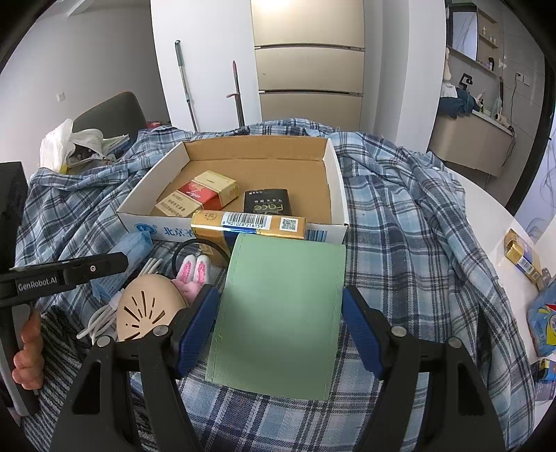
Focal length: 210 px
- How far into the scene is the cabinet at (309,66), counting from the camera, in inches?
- 30.5 inches
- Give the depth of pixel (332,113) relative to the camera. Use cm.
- 93.7 centimeters
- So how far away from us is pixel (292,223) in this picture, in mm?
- 151 millimeters
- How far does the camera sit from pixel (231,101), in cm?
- 138.5 centimeters
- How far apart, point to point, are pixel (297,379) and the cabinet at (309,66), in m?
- 1.104 meters
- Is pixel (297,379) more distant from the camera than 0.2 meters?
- no
